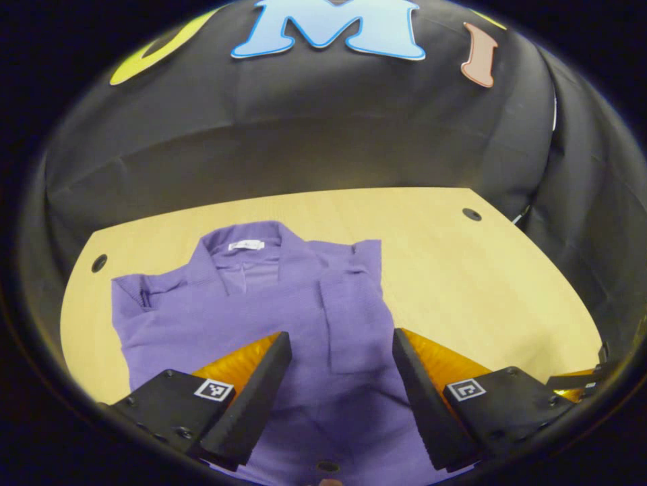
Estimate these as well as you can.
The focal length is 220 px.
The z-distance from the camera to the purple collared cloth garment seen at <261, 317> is 21.0 cm.
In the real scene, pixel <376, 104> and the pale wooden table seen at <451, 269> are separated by 39.4 cm, point to point.
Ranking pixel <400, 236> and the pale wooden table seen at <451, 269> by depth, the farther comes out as pixel <400, 236>.
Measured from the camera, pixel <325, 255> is 30.7 cm away.
